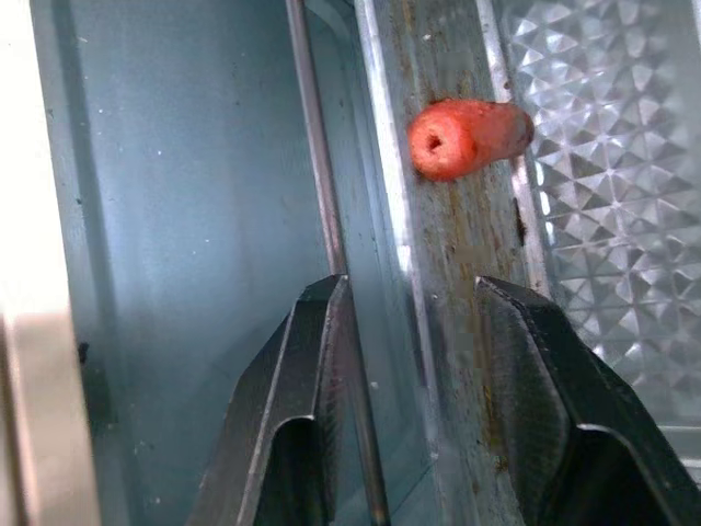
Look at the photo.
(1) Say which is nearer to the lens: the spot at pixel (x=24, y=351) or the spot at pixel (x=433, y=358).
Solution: spot at pixel (x=24, y=351)
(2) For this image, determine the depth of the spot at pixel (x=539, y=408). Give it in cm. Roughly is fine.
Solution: 7
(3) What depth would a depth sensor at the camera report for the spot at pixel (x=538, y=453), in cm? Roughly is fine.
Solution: 7
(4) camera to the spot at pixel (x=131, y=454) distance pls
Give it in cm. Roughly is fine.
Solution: 9
